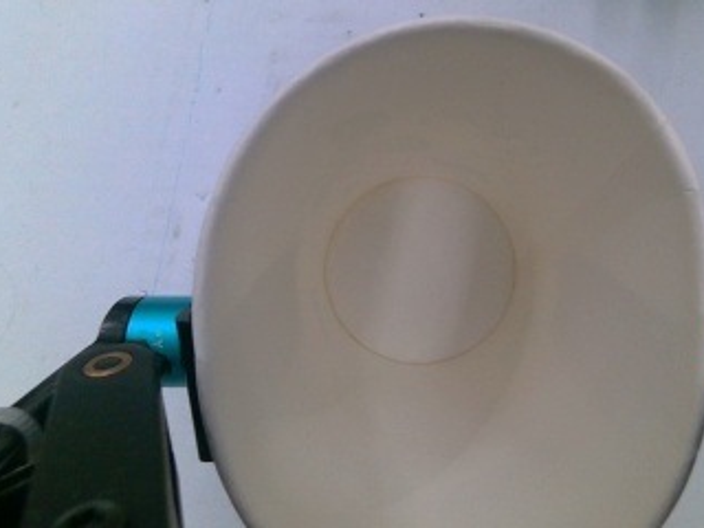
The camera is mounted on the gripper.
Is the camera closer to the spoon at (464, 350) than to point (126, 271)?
Not in frame.
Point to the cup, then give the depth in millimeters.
(456, 287), 115 millimeters
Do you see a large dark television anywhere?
Nope.
